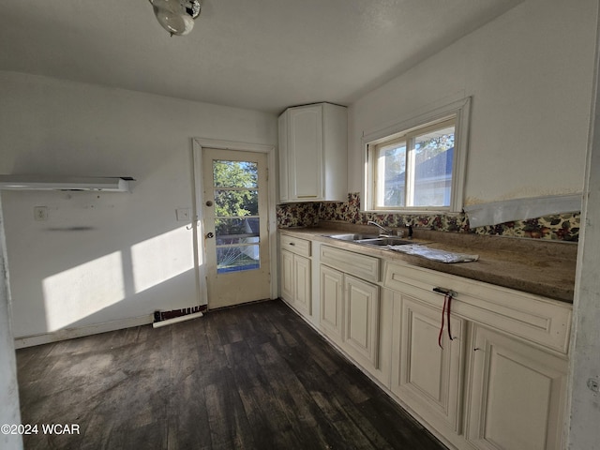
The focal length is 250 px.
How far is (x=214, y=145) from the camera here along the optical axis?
264cm

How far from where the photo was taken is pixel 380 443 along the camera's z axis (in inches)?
48.5

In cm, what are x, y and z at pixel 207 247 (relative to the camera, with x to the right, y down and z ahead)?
(-102, 24, 272)

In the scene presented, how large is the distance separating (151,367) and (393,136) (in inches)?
106

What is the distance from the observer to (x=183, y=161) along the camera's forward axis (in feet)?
8.32

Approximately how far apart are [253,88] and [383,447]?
8.92ft

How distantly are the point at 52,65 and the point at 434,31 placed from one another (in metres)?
2.74

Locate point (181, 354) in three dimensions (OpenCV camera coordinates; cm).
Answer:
(-95, 104, 197)

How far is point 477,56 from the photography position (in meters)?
1.53

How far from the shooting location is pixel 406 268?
4.41 feet

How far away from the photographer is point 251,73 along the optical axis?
2.01 metres

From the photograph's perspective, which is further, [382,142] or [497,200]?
[382,142]

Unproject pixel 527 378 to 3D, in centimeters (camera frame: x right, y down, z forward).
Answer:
(84, 57, 91)

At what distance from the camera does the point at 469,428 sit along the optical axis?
1.11 m

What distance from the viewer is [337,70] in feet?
6.43

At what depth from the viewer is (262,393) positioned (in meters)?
1.56

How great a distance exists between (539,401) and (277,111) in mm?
2951

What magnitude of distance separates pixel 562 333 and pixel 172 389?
2.00m

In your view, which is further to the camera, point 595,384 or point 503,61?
point 503,61

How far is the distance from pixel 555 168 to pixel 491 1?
3.13ft

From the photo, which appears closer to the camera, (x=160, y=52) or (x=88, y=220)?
(x=160, y=52)

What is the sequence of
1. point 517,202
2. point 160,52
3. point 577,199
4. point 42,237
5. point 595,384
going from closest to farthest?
point 595,384 → point 577,199 → point 517,202 → point 160,52 → point 42,237

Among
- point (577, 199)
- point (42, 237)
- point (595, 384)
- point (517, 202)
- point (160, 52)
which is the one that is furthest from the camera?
point (42, 237)
